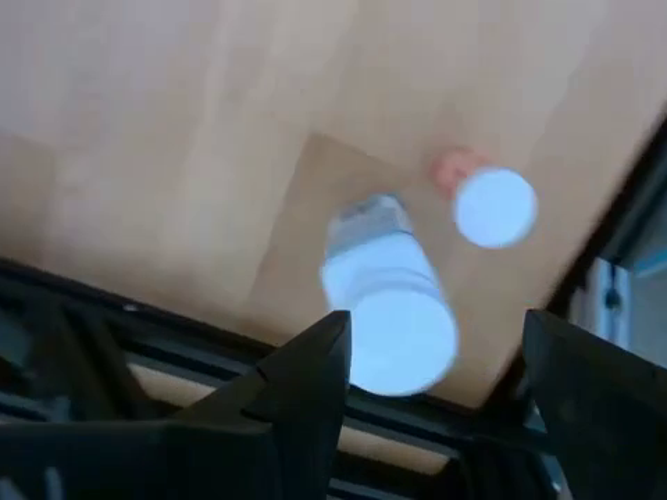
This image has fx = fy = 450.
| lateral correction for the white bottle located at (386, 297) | left |
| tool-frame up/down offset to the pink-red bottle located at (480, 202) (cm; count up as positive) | 2.1 |
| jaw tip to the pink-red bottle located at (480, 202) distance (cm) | 5.4 |
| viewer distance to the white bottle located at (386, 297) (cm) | 13.2 |
